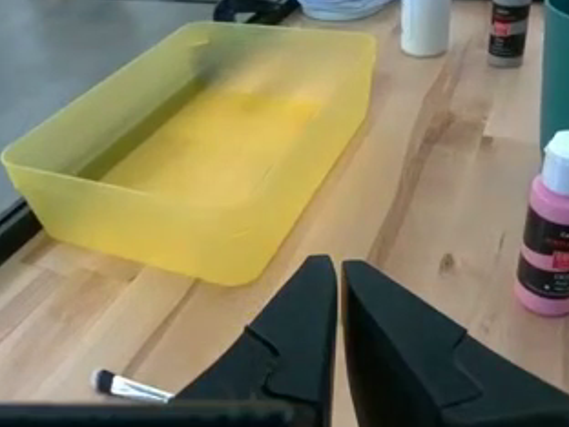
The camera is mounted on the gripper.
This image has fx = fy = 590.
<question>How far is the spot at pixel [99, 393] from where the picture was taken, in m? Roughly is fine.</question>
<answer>0.31 m</answer>
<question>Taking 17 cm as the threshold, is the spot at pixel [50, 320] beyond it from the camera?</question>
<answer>Yep</answer>
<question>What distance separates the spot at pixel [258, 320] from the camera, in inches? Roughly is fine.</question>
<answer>3 in</answer>
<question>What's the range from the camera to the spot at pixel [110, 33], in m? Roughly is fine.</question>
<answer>2.75 m</answer>
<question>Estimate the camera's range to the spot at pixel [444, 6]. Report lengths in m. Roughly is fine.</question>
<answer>0.57 m</answer>
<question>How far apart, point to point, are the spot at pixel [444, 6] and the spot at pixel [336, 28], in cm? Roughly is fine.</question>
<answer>15 cm</answer>
